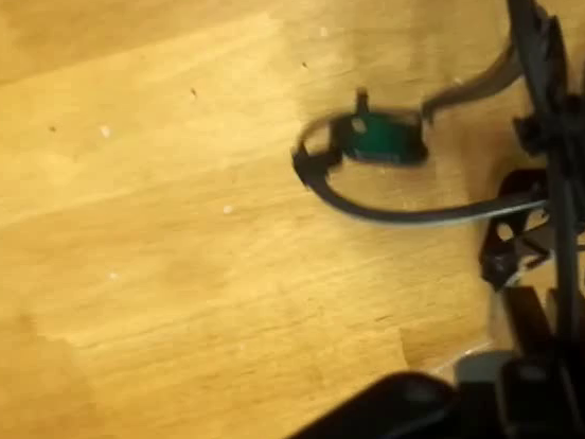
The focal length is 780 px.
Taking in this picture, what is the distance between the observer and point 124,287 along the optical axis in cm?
50.5

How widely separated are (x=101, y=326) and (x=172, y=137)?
0.429 feet

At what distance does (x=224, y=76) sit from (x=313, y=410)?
0.216m

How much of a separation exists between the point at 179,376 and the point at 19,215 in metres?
0.138

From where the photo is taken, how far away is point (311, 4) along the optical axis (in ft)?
1.484

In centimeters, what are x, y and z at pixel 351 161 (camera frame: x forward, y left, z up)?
(46.6, -3.6, 3.4)

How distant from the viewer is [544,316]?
146 mm

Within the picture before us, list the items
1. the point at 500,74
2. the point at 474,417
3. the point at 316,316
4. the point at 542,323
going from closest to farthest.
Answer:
the point at 474,417 → the point at 542,323 → the point at 500,74 → the point at 316,316

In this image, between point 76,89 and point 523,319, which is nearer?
point 523,319

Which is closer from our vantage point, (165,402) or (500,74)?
(500,74)

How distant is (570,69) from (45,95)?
0.305 metres

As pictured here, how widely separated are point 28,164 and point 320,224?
0.581 ft

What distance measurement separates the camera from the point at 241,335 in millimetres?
500

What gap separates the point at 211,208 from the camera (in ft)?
1.594

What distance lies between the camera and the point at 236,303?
0.496 metres

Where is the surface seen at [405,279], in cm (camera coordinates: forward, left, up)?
(47.6, -7.0, -3.7)

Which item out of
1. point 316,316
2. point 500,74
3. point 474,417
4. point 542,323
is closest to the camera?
point 474,417

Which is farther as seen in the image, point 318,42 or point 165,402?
point 165,402

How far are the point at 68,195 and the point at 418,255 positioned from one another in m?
0.214

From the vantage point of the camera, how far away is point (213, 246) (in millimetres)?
491

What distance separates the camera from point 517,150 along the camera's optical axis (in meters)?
0.449

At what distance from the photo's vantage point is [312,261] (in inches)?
19.00

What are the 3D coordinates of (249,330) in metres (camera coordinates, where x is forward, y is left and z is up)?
(0.499, 0.026, -0.070)
